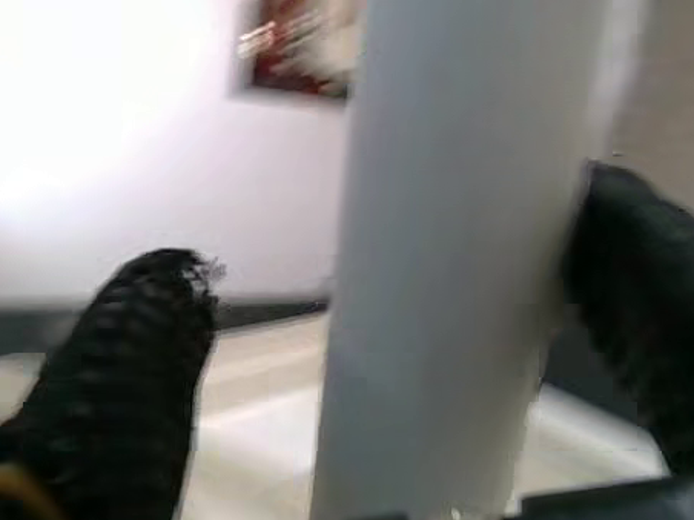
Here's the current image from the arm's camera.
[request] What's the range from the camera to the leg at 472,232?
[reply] 7.6 cm.
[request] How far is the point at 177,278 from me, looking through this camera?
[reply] 9.3 cm.
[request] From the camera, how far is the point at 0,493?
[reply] 6.4 cm.
